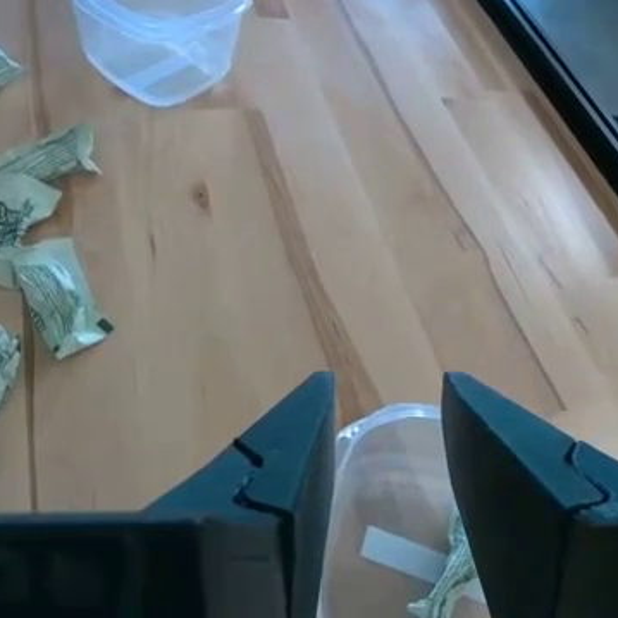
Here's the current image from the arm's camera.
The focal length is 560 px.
Q: Would you disagree or agree with calling it a mistake to say the small pale green wrapper at pixel x=73, y=327 is left of the gripper from the camera's view?
A: disagree
Q: Measuring the small pale green wrapper at pixel x=73, y=327's sideways offset from the gripper along the camera's left-to-right axis, is it negative or positive?
A: negative
